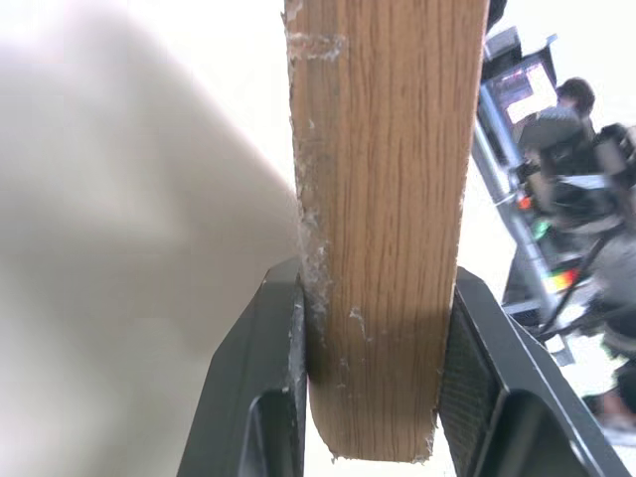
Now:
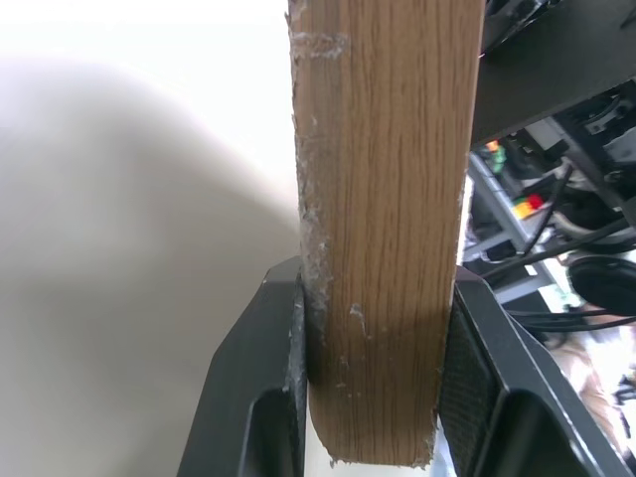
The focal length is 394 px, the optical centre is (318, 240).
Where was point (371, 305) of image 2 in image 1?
moved
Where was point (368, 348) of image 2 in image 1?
moved
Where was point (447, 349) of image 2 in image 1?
on the gripper
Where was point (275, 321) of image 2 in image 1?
on the gripper
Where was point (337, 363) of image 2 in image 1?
on the gripper
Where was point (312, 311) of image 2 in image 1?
on the gripper
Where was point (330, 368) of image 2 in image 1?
on the gripper
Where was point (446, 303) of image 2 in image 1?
on the gripper
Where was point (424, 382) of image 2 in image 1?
on the gripper
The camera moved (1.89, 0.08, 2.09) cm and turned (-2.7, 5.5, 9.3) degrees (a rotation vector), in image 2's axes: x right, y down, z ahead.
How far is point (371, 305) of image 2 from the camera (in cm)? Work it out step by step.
In image 1: it moved, so can't triangulate
Depth ≈ 6.6 cm
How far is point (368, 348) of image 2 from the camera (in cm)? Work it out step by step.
In image 1: it moved, so can't triangulate
Depth ≈ 7.0 cm
